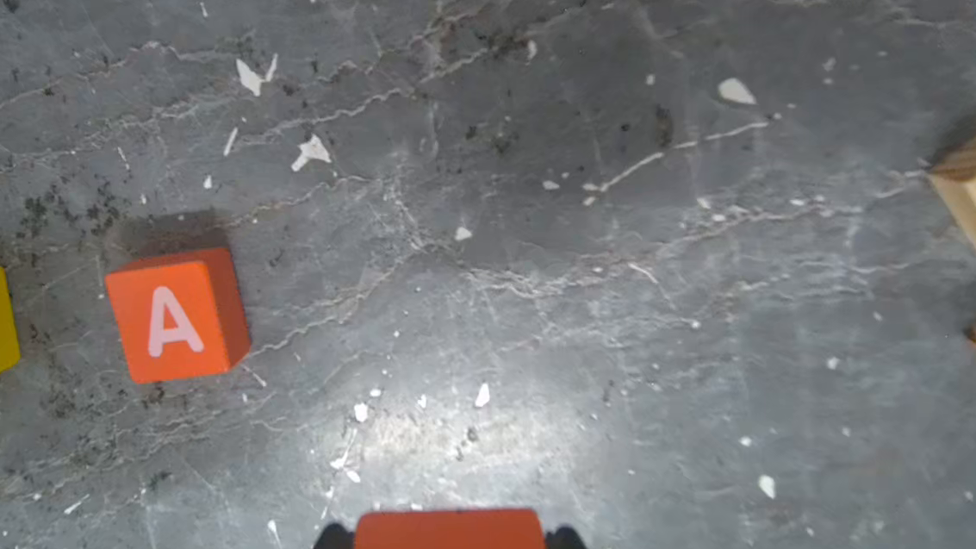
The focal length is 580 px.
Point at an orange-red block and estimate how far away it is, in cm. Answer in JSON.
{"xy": [177, 304], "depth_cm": 15.4}
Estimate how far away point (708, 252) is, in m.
0.155
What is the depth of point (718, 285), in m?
0.156
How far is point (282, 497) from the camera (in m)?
0.181
